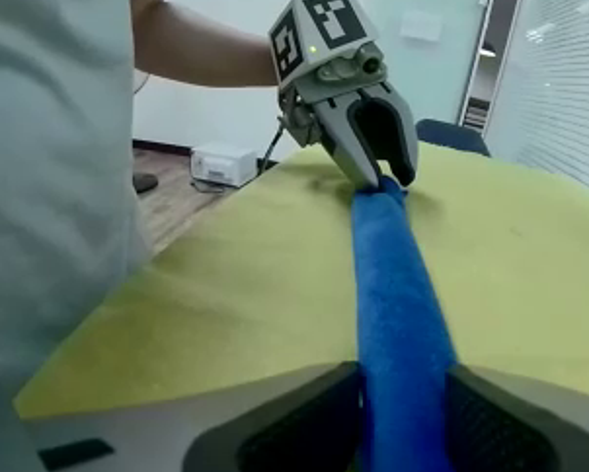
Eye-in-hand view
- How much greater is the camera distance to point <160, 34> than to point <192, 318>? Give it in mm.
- roughly 177 mm
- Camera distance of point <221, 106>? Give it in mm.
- roughly 2576 mm
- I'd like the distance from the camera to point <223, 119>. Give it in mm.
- roughly 2627 mm
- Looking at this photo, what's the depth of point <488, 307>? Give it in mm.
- roughly 144 mm
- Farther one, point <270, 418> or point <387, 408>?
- point <387, 408>
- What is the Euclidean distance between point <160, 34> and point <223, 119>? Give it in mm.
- roughly 2492 mm
